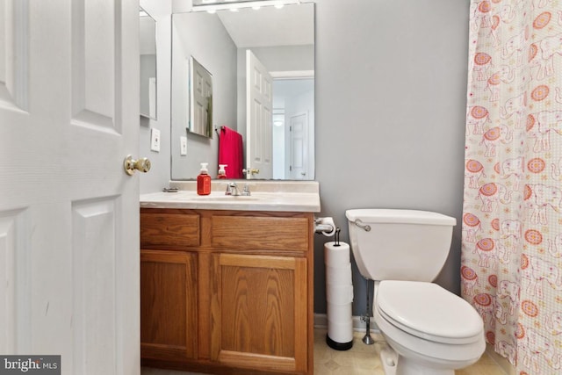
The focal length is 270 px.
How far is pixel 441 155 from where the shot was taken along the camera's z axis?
1.55 m

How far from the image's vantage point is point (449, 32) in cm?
152

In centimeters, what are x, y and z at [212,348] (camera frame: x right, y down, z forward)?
(-29, 68, 115)

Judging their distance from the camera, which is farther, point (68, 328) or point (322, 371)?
point (322, 371)

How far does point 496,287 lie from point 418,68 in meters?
1.23

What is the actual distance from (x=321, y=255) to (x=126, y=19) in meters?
1.41

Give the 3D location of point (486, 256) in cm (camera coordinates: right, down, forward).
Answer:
(105, 35, 138)

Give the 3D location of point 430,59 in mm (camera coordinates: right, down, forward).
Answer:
(848, -726, 1539)

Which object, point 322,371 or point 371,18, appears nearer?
point 322,371

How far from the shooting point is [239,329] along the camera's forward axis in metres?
1.14

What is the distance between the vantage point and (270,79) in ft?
5.40

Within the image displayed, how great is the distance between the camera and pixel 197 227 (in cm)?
115

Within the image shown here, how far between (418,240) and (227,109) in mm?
1299

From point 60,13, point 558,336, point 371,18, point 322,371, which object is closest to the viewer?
point 60,13

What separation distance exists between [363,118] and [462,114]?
1.76ft

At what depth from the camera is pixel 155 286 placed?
118 cm

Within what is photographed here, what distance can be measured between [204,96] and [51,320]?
1446 mm

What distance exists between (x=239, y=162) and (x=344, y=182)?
0.65 meters

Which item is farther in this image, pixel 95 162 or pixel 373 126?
pixel 373 126

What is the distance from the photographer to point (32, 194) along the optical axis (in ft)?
1.62

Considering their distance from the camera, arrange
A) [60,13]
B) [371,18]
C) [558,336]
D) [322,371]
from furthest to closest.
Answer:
1. [371,18]
2. [322,371]
3. [558,336]
4. [60,13]

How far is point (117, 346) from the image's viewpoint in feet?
2.43

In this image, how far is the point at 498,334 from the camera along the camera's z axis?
4.27 feet
